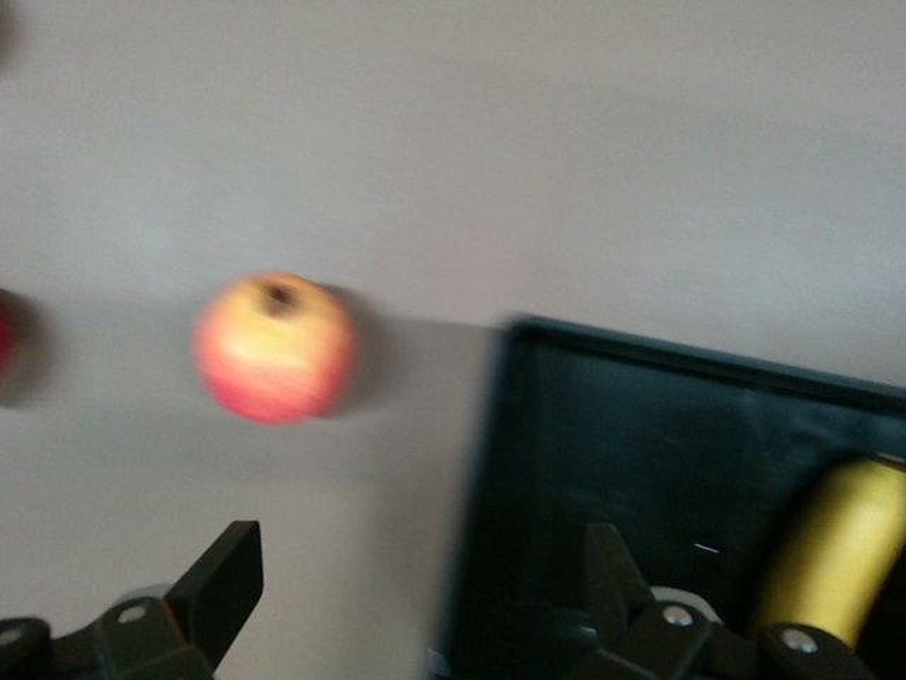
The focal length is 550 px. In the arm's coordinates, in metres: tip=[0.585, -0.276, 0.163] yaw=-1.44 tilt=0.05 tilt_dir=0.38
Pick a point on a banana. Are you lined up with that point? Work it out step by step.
Banana: pixel (831, 565)
Spot straight below the gripper: (444, 438)
Gap right in the picture ≈ 0.210 m
Gap up in the picture ≈ -0.065 m
Picture right, in the arm's axes = (cos(yaw), sin(yaw)) = (cos(-1.44), sin(-1.44)) = (0.130, -0.991)
Picture up, in the arm's axes = (-sin(yaw), cos(yaw)) = (0.991, 0.130)
Move = gap right × picture right + gap up × picture up = 0.210 × (0.130, -0.991) + (-0.065) × (0.991, 0.130) = (-0.037, -0.217) m
New position = tip + move = (0.585, -0.276) + (-0.037, -0.217) = (0.548, -0.493) m
Distance to move = √((-0.037)² + (-0.217)²) = 0.220 m
Lined up (within 0.02 m)? 0.220 ≥ 0.02, so no
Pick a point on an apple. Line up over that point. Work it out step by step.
Apple: pixel (275, 339)
Spot straight below the gripper: (444, 438)
Gap right in the picture ≈ -0.075 m
Gap up in the picture ≈ 0.063 m
Picture right, in the arm's axes = (cos(yaw), sin(yaw)) = (cos(-1.44), sin(-1.44)) = (0.130, -0.991)
Picture up, in the arm's axes = (-sin(yaw), cos(yaw)) = (0.991, 0.130)
Move = gap right × picture right + gap up × picture up = -0.075 × (0.130, -0.991) + 0.063 × (0.991, 0.130) = (0.053, 0.083) m
New position = tip + move = (0.585, -0.276) + (0.053, 0.083) = (0.638, -0.193) m
Distance to move = √(0.053² + 0.083²) = 0.098 m
Already lined up (within 0.02 m)? 0.098 ≥ 0.02, so no
